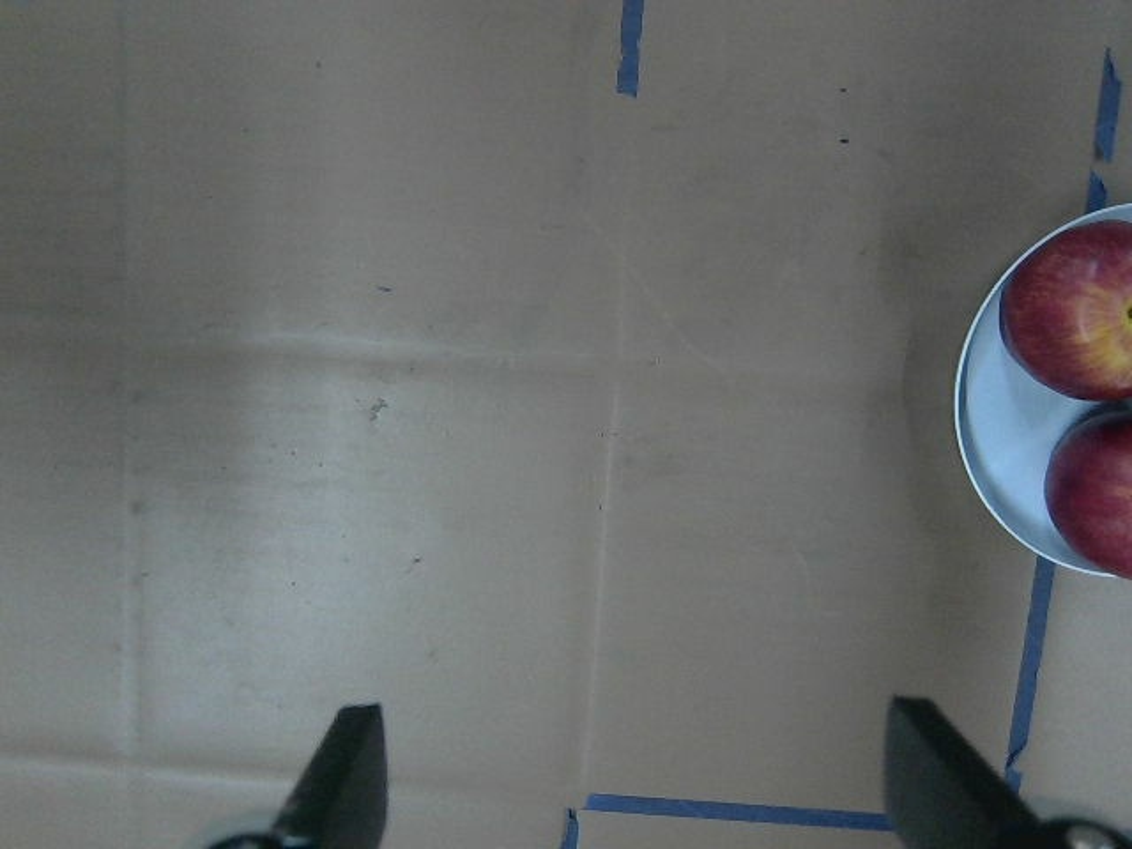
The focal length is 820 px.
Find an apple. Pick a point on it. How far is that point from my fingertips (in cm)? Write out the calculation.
Where the fingertips would meet: pixel (630, 722), depth ~ 16.0 cm
Apple: pixel (1067, 299), depth ~ 34.6 cm
Ahead = object depth - fingertip depth = 34.6 - 16.0 = 18.6 cm
Right of the fingertips ~ 19.9 cm
Down from the fingertips ~ -11.2 cm
Total distance = sqrt(ahead**2 + right**2 + down**2) = sqrt(18.6**2 + 19.9**2 + (-11.2)**2) = 29.5 cm
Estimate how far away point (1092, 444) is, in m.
0.383
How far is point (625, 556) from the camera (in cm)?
43.2
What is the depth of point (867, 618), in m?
0.435
